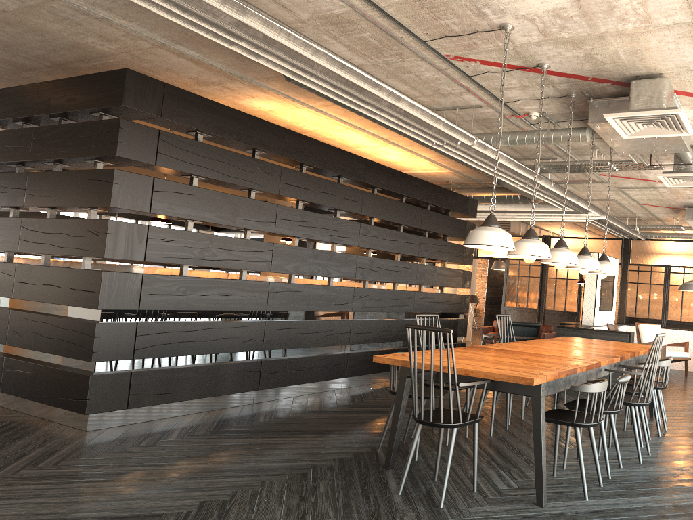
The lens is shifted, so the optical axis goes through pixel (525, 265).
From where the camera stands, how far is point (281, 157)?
567 cm

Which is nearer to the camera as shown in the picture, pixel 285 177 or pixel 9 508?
pixel 9 508

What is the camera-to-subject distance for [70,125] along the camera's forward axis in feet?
14.9

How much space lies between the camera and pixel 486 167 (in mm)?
6615

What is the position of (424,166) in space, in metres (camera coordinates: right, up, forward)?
(-1.53, 1.51, 8.56)

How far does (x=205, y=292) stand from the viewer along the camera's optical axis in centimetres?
494

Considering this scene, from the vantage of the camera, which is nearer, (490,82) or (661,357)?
(490,82)

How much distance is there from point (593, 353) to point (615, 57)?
8.07 ft

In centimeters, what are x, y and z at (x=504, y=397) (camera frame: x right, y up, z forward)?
(-24, -161, 685)

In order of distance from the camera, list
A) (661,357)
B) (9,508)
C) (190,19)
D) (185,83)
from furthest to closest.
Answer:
(661,357)
(185,83)
(190,19)
(9,508)

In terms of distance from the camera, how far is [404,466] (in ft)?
12.9

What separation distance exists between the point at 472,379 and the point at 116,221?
3.02 m

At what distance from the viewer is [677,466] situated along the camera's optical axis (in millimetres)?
4461

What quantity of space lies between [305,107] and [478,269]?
546 inches

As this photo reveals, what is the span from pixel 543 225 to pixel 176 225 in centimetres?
803

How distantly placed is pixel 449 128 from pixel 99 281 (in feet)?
9.77

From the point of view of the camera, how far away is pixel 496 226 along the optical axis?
375 cm

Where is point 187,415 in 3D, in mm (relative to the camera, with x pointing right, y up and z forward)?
(-2925, -1297, 4880)

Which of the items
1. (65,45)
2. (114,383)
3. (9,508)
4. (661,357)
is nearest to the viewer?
(9,508)

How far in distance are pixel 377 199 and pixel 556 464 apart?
424 centimetres

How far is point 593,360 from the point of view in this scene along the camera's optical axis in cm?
440

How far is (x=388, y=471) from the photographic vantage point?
381cm
